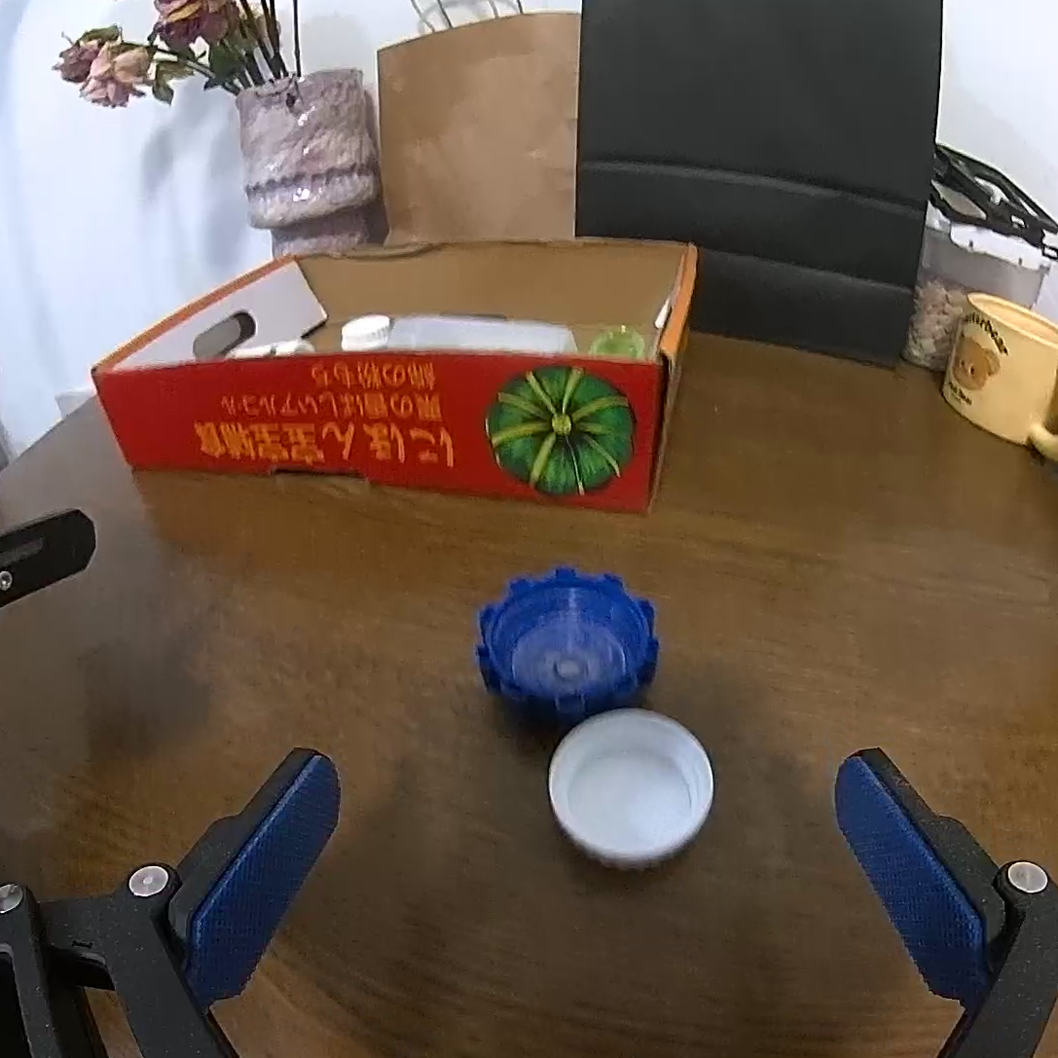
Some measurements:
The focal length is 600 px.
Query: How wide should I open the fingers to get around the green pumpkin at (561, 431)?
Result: About 5.6 cm, judging by the image.
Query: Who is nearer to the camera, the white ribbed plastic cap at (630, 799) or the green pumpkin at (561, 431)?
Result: The white ribbed plastic cap is in front.
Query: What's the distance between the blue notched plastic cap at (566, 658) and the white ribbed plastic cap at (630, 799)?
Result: About 5.9 cm.
